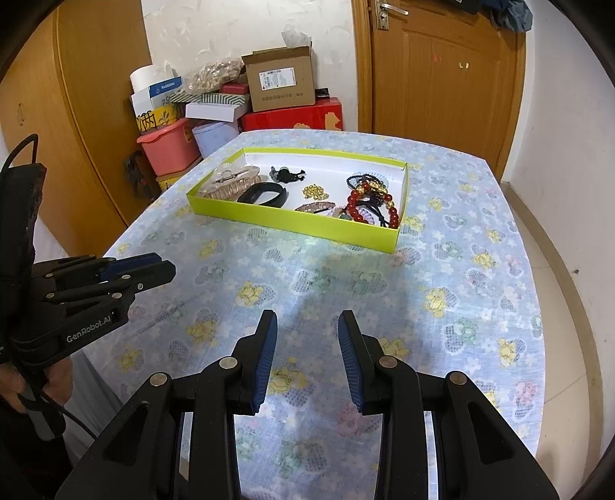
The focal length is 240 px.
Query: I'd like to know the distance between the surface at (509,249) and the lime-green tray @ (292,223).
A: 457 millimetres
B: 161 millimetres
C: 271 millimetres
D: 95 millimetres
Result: C
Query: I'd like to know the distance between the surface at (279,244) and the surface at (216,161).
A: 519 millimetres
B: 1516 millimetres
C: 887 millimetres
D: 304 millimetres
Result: D
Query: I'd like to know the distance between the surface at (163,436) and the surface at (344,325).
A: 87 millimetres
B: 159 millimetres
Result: A
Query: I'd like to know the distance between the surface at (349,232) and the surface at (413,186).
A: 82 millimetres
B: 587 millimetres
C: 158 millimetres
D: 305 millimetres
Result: C
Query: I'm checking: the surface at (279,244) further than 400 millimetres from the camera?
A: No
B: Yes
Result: A
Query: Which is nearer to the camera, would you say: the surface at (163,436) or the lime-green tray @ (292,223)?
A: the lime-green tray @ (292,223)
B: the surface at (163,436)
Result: B
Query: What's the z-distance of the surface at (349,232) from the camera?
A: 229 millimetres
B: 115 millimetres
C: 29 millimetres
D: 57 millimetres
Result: A
